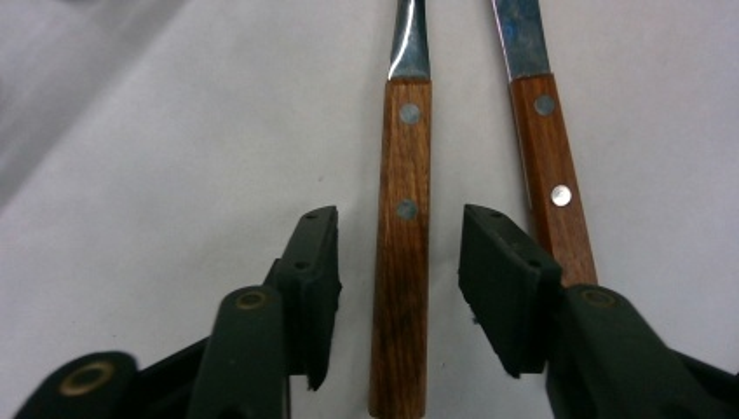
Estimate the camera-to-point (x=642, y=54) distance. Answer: 12 cm.
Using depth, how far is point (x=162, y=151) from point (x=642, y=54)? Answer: 16 cm.
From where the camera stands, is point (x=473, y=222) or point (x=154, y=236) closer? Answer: Point (x=473, y=222).
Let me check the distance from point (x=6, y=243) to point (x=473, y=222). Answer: 14 cm.
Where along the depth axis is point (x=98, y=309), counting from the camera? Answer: 11 cm.
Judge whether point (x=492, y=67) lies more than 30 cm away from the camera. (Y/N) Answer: N.
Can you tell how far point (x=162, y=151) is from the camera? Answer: 12 cm.
